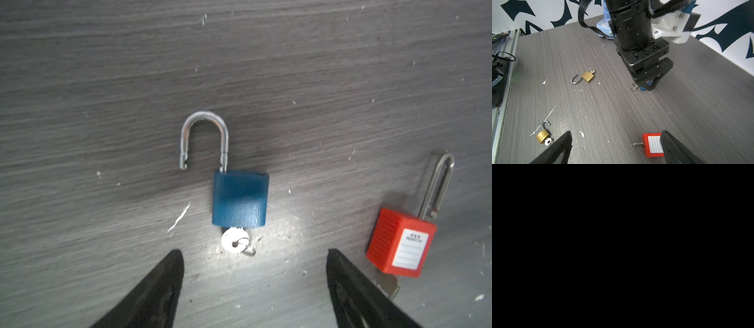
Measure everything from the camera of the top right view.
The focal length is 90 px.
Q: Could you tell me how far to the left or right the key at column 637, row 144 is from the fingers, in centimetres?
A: right: 5 centimetres
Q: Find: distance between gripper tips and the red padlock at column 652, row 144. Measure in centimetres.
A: 13 centimetres
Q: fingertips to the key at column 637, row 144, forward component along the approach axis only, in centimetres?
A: 6 centimetres
